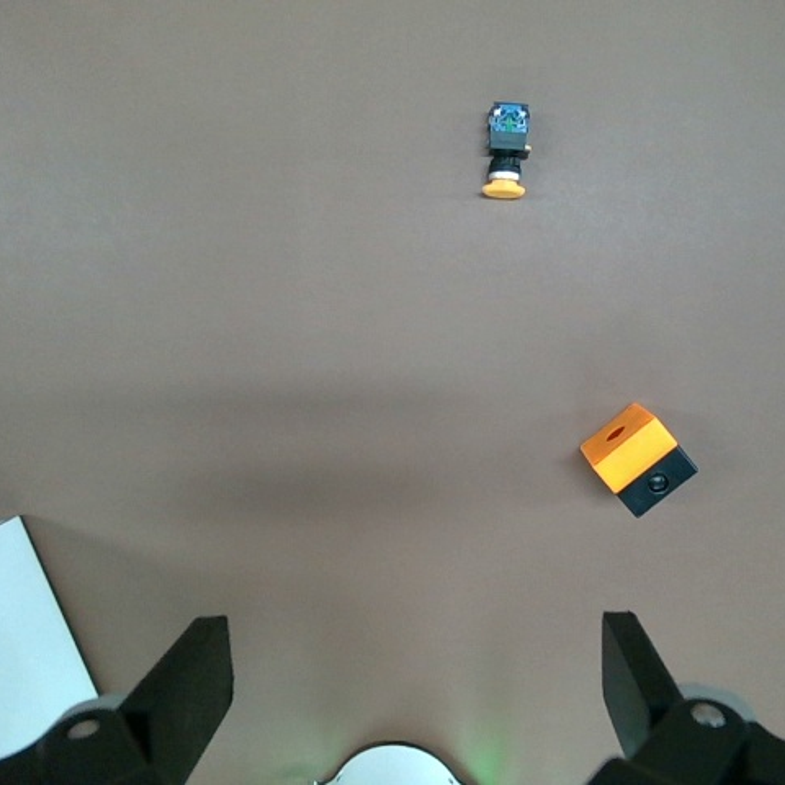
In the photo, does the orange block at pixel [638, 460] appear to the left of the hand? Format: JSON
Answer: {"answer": false}
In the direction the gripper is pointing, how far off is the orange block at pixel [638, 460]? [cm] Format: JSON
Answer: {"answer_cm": 39}
